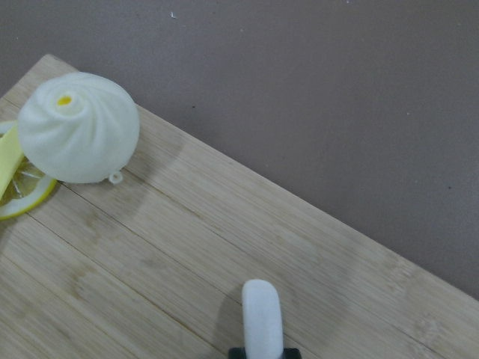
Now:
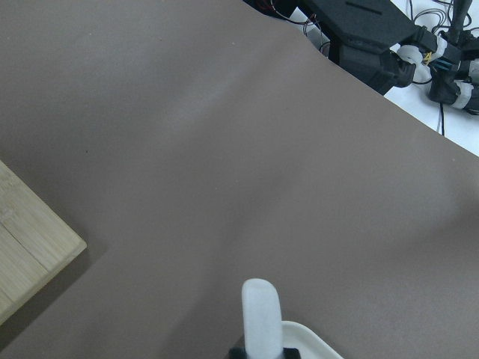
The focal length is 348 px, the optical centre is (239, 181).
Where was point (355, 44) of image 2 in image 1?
out of view
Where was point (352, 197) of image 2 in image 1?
out of view
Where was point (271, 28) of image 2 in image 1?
out of view
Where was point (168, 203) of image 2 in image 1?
out of view
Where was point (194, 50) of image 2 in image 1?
out of view
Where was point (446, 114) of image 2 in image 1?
out of view
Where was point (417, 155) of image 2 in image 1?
out of view
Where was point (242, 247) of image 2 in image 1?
out of view
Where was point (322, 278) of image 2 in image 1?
out of view
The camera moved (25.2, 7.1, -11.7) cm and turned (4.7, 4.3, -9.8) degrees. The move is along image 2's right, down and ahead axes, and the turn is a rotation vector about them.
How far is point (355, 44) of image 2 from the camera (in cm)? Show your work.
Match in image 1: out of view, so can't triangulate
Depth by eye ≈ 42.2 cm
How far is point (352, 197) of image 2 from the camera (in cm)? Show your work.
Match in image 1: out of view, so can't triangulate
Depth by eye ≈ 35.2 cm
